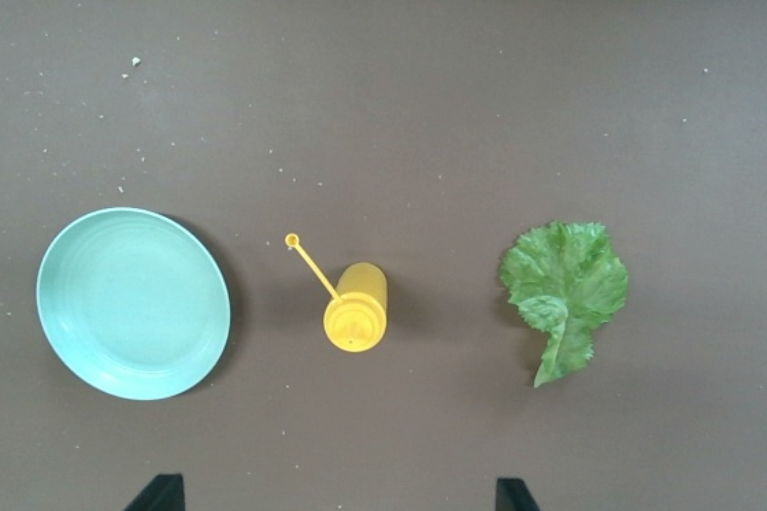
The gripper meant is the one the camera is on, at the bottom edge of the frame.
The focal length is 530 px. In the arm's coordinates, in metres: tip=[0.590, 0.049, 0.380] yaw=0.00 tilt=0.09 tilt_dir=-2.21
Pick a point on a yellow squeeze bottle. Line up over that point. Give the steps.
Yellow squeeze bottle: pixel (352, 310)
Spot straight below the gripper: (379, 317)
Gap right in the picture ≈ -0.020 m
Gap up in the picture ≈ 0.006 m
Picture right, in the arm's axes = (cos(yaw), sin(yaw)) = (cos(0.00), sin(0.00)) = (1.000, 0.000)
Picture up, in the arm's axes = (-sin(yaw), cos(yaw)) = (0.000, 1.000)
Move = gap right × picture right + gap up × picture up = -0.020 × (1.000, 0.000) + 0.006 × (0.000, 1.000) = (-0.020, 0.006) m
Goal = tip + move = (0.590, 0.049) + (-0.020, 0.006) = (0.570, 0.055) m
Distance to move = √((-0.020)² + 0.006²) = 0.021 m
Lined up before moving (within 0.02 m)? 0.021 ≥ 0.02, so no
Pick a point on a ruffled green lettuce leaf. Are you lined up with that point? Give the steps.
Ruffled green lettuce leaf: pixel (564, 293)
Spot straight below the gripper: (379, 317)
Gap right in the picture ≈ 0.178 m
Gap up in the picture ≈ -0.008 m (measured parallel to the ground, though from here the point appears above the landing spot)
Picture right, in the arm's axes = (cos(yaw), sin(yaw)) = (cos(0.00), sin(0.00)) = (1.000, 0.000)
Picture up, in the arm's axes = (-sin(yaw), cos(yaw)) = (0.000, 1.000)
Move = gap right × picture right + gap up × picture up = 0.178 × (1.000, 0.000) + (-0.008) × (0.000, 1.000) = (0.178, -0.008) m
Goal = tip + move = (0.590, 0.049) + (0.178, -0.008) = (0.768, 0.041) m
Distance to move = √(0.178² + (-0.008)²) = 0.178 m
Lined up (within 0.02 m)? 0.178 ≥ 0.02, so no
